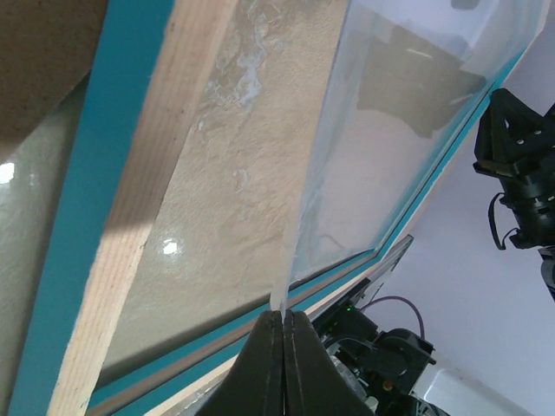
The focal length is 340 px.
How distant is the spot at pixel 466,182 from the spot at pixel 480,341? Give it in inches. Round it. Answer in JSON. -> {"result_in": 14}
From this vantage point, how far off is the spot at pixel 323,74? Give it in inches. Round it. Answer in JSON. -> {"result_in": 6}
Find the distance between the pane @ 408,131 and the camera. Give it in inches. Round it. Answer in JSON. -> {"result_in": 11}
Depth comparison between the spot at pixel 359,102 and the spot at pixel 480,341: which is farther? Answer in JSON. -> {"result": "spot at pixel 480,341"}
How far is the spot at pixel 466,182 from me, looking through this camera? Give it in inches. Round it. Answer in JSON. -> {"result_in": 26}
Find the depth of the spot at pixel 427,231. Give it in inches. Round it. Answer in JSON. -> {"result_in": 29}
